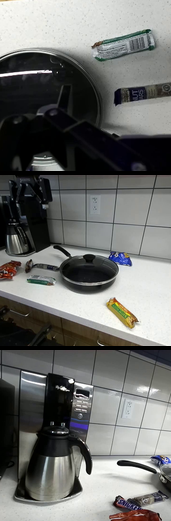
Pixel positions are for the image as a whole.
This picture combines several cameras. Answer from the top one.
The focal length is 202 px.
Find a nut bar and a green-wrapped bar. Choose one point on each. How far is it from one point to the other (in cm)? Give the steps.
Nut bar: pixel (147, 92), depth ≈ 46.1 cm
Green-wrapped bar: pixel (124, 46), depth ≈ 42.3 cm
Difference across the image ≈ 11.7 cm
Depth difference = 46.1 - 42.3 = 3.8 cm
Straight-line distance = √(difference across the image² + depth difference²) = √(11.7² + 3.8²) = 12.3 cm
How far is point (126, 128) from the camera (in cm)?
51.8
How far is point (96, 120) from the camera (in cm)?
45.5
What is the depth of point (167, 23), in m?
0.434
